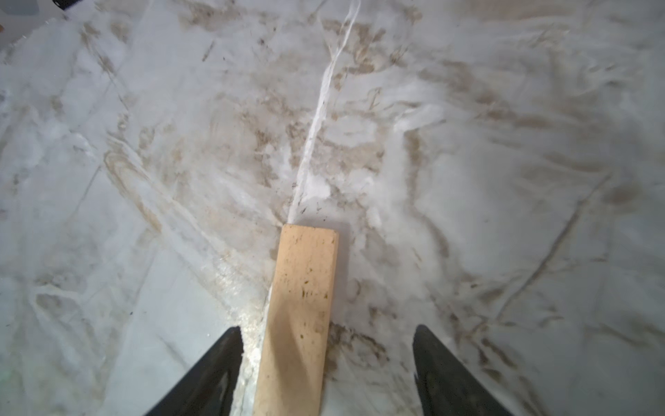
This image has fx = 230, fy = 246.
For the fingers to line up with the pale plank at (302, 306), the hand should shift 1.3 centimetres left.
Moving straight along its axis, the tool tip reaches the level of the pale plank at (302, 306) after 1.9 centimetres.
